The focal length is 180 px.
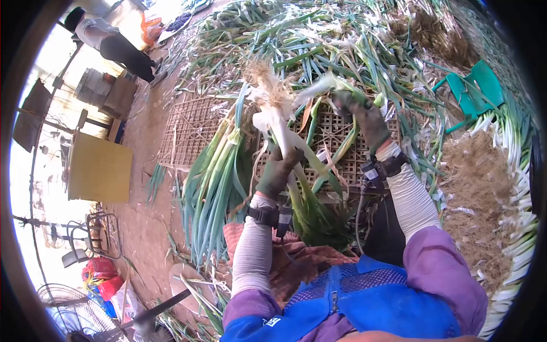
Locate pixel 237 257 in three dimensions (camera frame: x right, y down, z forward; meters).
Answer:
(-0.088, 0.180, 0.349)

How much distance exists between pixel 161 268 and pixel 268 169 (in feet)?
4.49

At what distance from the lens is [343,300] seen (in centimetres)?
20.8

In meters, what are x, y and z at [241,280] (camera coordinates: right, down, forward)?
(-0.074, 0.217, 0.311)

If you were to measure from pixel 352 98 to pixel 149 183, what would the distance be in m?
1.48

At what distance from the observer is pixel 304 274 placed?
433 mm

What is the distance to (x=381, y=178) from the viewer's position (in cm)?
33.5

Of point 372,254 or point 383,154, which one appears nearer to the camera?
point 383,154

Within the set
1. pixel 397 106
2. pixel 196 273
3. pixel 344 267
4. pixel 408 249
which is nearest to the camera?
pixel 408 249

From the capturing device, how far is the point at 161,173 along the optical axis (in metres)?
1.12

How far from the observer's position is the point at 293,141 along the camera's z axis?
1.320 feet

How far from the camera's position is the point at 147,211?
44.77 inches

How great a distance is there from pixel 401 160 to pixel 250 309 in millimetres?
384

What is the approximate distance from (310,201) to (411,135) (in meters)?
0.69

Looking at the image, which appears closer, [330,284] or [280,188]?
[330,284]

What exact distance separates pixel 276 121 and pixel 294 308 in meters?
0.35

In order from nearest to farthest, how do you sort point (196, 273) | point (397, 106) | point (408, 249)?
point (408, 249), point (397, 106), point (196, 273)

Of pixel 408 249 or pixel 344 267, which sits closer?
pixel 408 249

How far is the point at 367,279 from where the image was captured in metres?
0.25

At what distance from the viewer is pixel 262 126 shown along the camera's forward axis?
0.37 metres

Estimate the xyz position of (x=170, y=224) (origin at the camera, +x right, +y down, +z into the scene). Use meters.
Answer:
(-0.778, 0.353, 1.072)

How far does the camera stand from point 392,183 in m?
0.31

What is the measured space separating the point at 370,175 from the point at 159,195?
136.8cm
